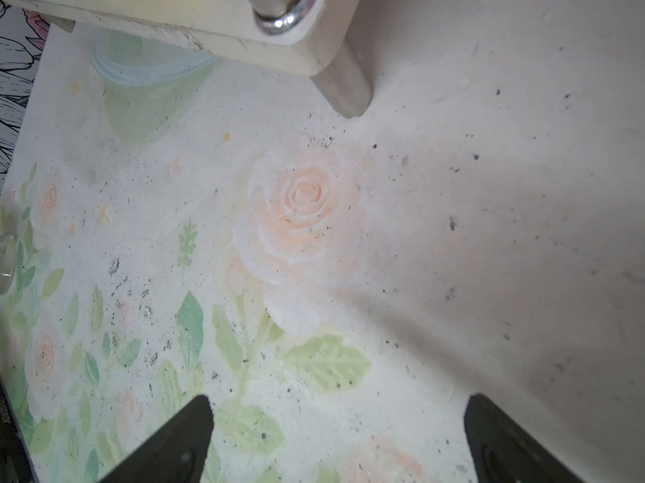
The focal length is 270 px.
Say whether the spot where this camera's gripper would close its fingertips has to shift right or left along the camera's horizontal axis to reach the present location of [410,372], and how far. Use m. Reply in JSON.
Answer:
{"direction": "right", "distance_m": 0.038}

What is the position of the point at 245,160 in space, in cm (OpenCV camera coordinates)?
(-5.4, -5.3, 20.0)

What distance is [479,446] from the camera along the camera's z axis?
0.08 m

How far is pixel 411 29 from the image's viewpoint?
0.489 feet

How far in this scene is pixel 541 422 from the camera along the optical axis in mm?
99

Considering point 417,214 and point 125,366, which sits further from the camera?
point 125,366

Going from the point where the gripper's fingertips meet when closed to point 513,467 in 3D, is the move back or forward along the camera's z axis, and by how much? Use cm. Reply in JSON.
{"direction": "back", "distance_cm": 2.9}

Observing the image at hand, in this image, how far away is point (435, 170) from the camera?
133mm

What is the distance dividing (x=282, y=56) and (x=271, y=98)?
9.1cm

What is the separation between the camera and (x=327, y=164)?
16.5 centimetres

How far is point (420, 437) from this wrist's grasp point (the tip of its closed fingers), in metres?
0.06

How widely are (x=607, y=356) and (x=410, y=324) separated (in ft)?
0.24

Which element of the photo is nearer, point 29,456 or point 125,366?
point 125,366

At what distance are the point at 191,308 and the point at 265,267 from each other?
7.5 cm

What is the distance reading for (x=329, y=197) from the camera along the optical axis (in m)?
0.16

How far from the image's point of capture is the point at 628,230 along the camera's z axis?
94 mm

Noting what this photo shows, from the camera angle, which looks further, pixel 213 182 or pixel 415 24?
pixel 213 182

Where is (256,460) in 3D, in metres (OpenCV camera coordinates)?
(-0.040, 0.127, 0.164)

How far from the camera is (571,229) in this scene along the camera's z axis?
0.10 m

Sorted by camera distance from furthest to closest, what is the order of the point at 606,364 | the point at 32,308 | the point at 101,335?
1. the point at 32,308
2. the point at 101,335
3. the point at 606,364

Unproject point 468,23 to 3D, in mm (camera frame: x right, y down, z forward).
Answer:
(72, -101, 135)

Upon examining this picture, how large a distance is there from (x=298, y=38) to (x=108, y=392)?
0.31 meters

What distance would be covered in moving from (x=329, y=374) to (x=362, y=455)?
4.0 cm

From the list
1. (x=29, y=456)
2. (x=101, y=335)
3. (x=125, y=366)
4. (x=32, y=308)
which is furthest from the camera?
(x=32, y=308)

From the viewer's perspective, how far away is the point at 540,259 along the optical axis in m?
0.11

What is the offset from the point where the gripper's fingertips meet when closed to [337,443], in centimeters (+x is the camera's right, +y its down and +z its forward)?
(0.3, 4.6, 4.8)

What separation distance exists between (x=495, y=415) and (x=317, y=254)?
0.358 ft
